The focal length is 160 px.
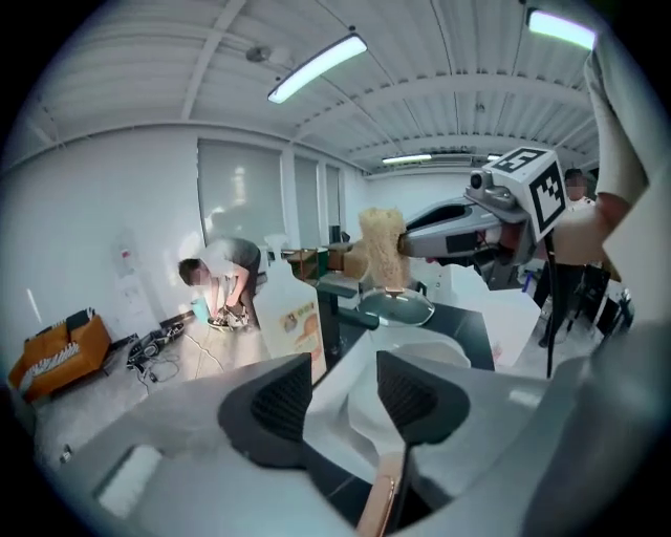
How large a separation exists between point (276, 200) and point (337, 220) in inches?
75.37

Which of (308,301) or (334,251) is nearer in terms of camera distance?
(308,301)

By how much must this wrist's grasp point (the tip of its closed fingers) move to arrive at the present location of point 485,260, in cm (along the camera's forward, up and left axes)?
(3.4, 6.8, -16.1)

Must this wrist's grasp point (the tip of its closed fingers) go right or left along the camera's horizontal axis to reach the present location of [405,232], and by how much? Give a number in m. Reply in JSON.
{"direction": "right", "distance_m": 0.064}

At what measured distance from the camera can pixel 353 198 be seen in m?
4.37

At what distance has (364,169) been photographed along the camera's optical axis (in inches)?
163.30

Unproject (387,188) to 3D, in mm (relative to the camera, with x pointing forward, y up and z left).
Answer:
(4391, 2607, -1472)

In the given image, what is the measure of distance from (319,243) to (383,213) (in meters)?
3.82

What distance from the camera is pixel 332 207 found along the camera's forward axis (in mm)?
4022

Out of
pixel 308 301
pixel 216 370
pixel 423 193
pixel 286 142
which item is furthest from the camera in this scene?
pixel 423 193

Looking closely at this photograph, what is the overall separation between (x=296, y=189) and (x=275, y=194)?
1.720ft

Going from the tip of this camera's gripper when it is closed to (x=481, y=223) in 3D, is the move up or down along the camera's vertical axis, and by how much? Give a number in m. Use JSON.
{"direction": "up", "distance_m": 0.101}

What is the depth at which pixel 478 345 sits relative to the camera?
14.34 inches

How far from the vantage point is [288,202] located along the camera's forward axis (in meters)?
2.86

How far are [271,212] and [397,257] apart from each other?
3.10 metres

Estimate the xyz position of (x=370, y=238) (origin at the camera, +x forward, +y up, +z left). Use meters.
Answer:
(0.169, 0.038, -0.034)

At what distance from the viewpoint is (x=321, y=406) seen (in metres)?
0.32

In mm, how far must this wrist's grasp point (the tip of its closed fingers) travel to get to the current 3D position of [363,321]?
259

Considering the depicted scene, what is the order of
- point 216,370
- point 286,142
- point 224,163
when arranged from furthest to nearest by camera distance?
point 286,142
point 224,163
point 216,370

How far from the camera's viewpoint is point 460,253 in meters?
0.14

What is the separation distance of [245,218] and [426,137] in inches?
148.74

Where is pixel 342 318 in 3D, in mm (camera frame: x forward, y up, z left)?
(377, -111, -7)

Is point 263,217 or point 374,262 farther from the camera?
point 263,217

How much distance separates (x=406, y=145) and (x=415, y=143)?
207mm

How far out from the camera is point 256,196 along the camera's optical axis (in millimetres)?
2417

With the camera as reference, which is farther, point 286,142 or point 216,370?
point 286,142

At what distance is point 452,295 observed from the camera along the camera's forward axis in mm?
1162
